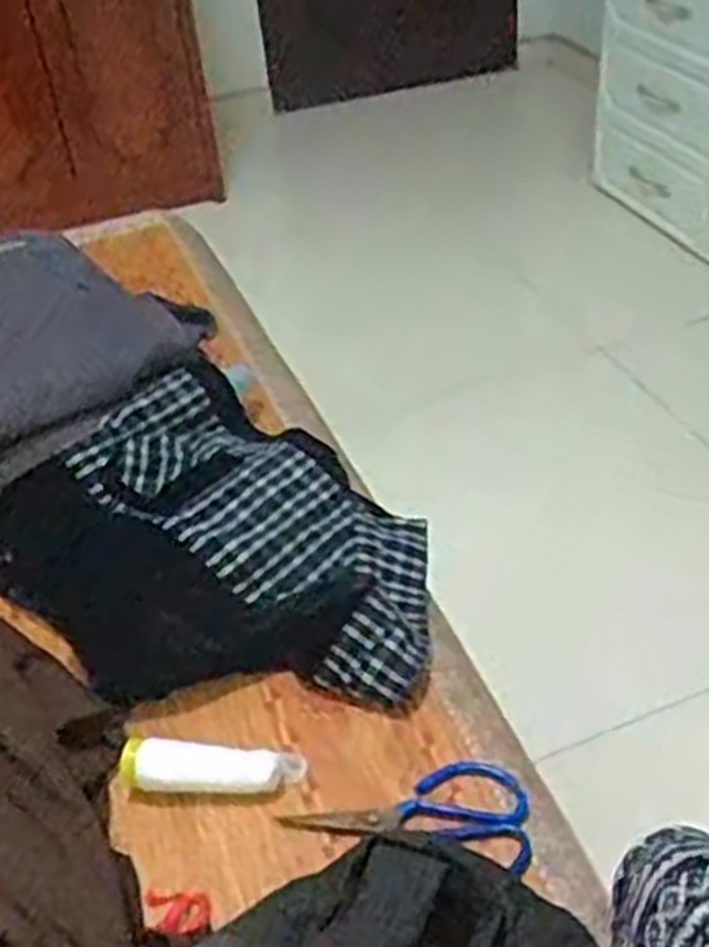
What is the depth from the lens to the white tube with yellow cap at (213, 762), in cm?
80.7
